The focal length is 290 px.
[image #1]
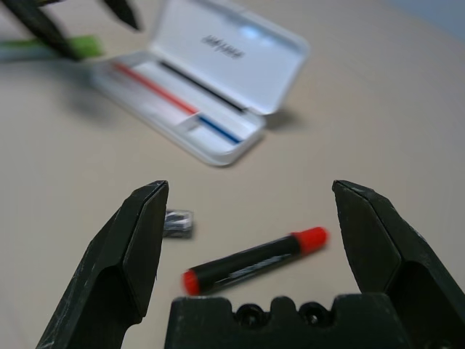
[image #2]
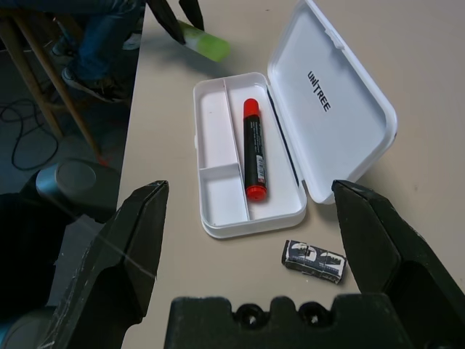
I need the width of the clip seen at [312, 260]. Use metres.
0.02 m
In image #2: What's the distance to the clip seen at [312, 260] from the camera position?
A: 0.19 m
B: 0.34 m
A
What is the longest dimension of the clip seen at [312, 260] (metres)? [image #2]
0.04 m
